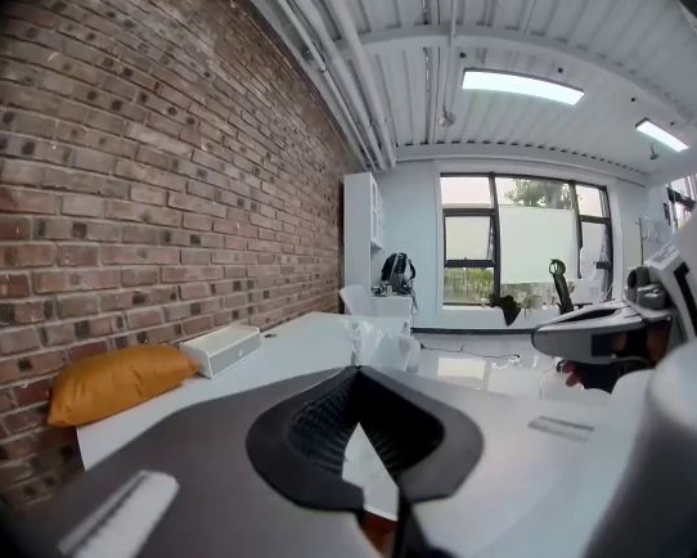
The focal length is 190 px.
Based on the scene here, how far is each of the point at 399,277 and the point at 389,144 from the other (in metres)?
1.622

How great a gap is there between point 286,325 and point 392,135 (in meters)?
2.852

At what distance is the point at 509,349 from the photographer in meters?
1.927

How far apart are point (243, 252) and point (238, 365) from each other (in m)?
0.461

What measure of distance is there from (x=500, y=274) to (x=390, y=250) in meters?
1.894

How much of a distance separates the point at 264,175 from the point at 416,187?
8.328 ft

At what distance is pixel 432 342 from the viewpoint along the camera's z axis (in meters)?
2.459

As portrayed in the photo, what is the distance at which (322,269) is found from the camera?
1495 mm

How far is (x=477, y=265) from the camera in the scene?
2749mm

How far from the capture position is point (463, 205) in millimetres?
2740

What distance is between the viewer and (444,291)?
291.8 cm

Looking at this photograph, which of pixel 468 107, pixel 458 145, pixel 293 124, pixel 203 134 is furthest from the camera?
pixel 458 145

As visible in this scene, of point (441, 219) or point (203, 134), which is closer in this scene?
point (203, 134)

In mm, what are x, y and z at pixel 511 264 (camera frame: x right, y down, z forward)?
(2664, -232, 2588)

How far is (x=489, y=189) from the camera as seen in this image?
2599mm

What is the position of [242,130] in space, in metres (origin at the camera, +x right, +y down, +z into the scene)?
(-0.473, -0.646, 0.667)

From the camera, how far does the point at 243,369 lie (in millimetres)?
518

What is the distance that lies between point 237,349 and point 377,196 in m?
1.920

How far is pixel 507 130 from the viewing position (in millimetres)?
1802

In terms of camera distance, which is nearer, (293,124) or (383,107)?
(293,124)

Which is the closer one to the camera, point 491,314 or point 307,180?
point 307,180

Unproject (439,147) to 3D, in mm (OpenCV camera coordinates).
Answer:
(1369, -2022, 2432)

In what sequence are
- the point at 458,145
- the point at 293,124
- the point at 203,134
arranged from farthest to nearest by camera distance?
the point at 458,145
the point at 293,124
the point at 203,134
